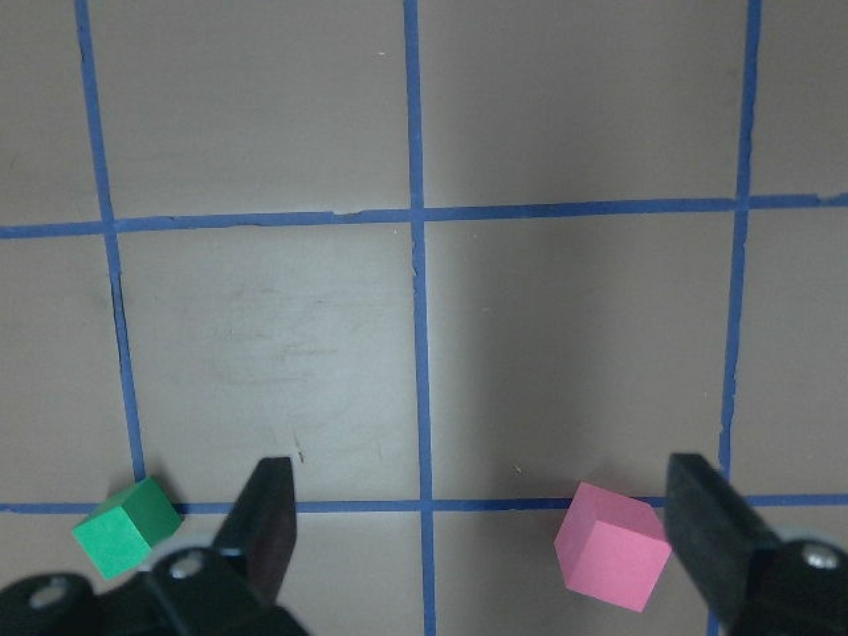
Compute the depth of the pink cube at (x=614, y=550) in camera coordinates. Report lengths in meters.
0.445 m
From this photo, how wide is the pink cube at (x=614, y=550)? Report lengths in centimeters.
8.4 cm
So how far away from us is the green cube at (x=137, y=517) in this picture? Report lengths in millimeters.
476 mm
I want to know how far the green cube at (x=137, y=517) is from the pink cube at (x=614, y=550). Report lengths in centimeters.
36.0 cm
